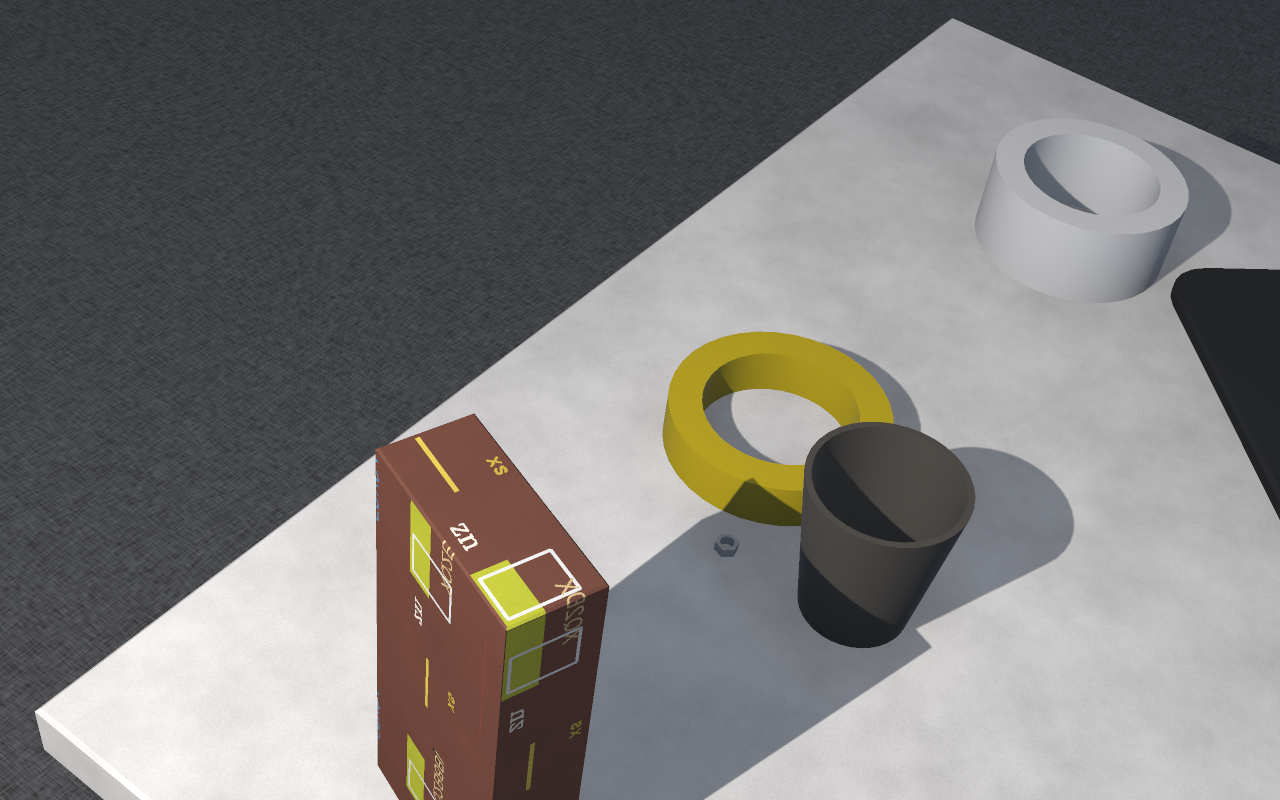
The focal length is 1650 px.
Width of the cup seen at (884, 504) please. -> 6.5 cm.
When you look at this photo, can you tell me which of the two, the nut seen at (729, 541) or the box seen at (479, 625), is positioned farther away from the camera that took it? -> The nut.
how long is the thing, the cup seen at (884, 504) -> 9.6 cm.
